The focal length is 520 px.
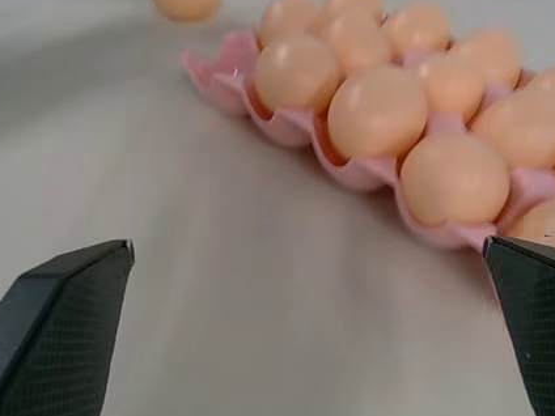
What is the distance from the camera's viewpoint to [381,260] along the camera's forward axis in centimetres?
21.0

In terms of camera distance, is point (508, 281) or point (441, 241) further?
point (441, 241)

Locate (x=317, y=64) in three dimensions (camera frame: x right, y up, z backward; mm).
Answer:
(18, 64, -233)

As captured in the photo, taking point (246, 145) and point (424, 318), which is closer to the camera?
point (424, 318)

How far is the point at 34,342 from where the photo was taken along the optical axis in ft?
0.207

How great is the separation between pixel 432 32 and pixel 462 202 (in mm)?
135

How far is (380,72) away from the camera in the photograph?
0.709 ft

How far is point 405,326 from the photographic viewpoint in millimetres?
185

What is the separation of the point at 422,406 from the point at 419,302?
0.044 metres

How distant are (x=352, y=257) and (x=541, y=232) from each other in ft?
0.232

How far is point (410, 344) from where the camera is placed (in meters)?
0.179

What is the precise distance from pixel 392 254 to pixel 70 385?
16.1 centimetres

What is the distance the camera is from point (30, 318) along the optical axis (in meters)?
0.066

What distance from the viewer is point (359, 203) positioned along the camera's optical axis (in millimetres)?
235

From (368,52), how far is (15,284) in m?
0.211

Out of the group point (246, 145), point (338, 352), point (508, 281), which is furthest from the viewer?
point (246, 145)

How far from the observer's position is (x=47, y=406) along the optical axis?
6.6 centimetres

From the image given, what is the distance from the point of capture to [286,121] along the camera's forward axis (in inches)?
9.33

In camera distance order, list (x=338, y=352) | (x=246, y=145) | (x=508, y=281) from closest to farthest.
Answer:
(x=508, y=281), (x=338, y=352), (x=246, y=145)

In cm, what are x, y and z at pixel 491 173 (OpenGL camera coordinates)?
(7.9, 1.3, -19.0)

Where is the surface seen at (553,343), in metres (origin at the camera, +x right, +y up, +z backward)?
(0.042, -0.021, -0.077)

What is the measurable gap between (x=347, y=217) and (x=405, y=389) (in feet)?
0.274

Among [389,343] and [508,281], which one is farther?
[389,343]
